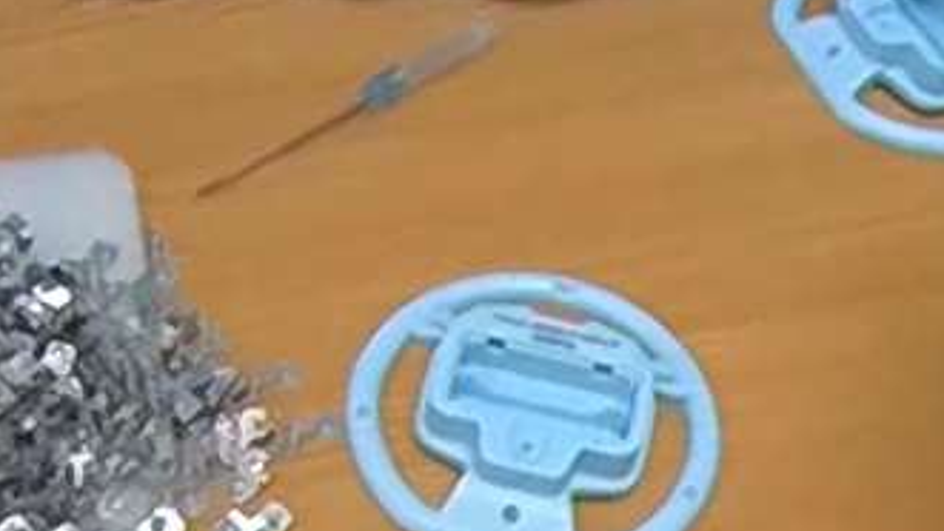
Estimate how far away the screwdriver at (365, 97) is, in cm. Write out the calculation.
Opposite edges: (195, 197), (496, 23)
Actual size parallel to the image plane ≈ 11.3 cm
Size in pixels = √((496 - 195)² + (197 - 23)²) = 348 px
Focal length ≈ 1650 px
Distance = focal length · actual size / size in pixels = 1650 · 11.3 / 348 = 53.6 cm
